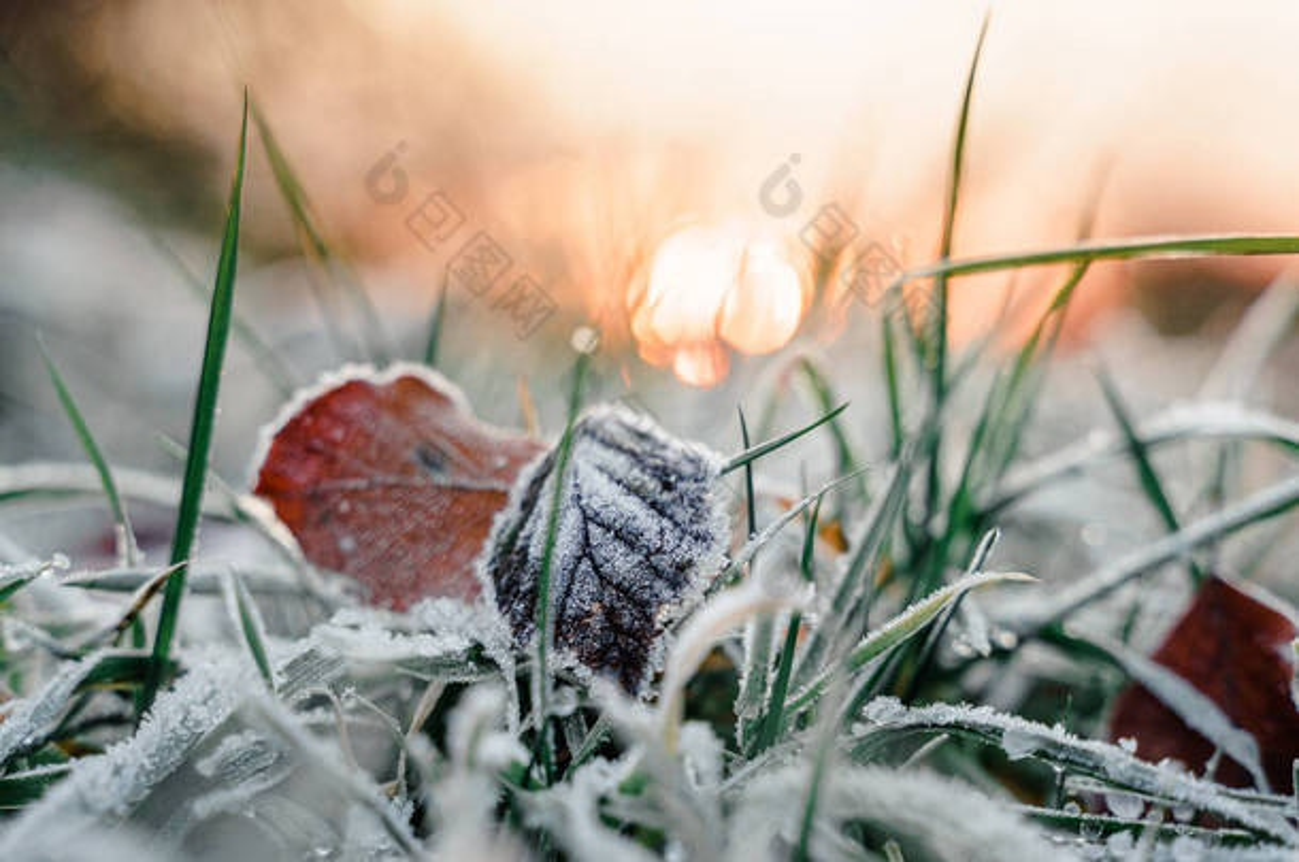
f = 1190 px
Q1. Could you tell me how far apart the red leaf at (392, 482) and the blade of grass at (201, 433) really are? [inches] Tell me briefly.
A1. Somewhere around 1.4 inches.

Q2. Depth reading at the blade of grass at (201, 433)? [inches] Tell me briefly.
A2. It's 7.1 inches away.

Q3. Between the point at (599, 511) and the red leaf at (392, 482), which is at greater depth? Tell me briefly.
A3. That's the red leaf at (392, 482).

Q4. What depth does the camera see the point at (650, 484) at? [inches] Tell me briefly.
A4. About 6.9 inches from the camera.

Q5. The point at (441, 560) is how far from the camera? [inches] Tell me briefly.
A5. It's 7.7 inches away.

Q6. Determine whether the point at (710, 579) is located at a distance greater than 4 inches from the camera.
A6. Yes.

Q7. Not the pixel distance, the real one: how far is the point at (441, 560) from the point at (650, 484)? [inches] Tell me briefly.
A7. 1.6 inches

